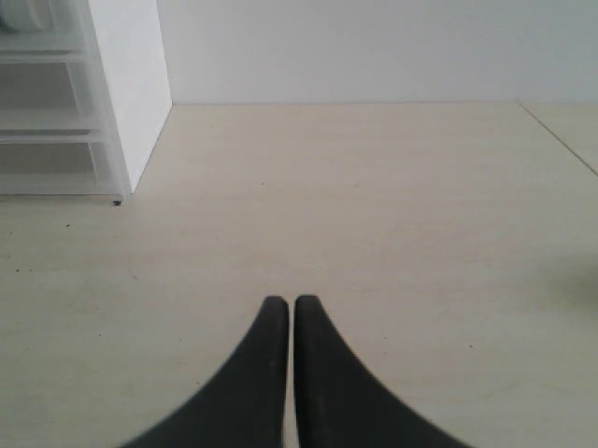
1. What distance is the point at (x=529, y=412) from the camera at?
29 centimetres.
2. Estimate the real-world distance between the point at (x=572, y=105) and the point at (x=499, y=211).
34 centimetres.
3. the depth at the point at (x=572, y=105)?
69 centimetres.
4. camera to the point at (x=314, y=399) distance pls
7 centimetres.
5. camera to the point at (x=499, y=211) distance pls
47 centimetres.
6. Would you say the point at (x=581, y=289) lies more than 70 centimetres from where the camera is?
No.
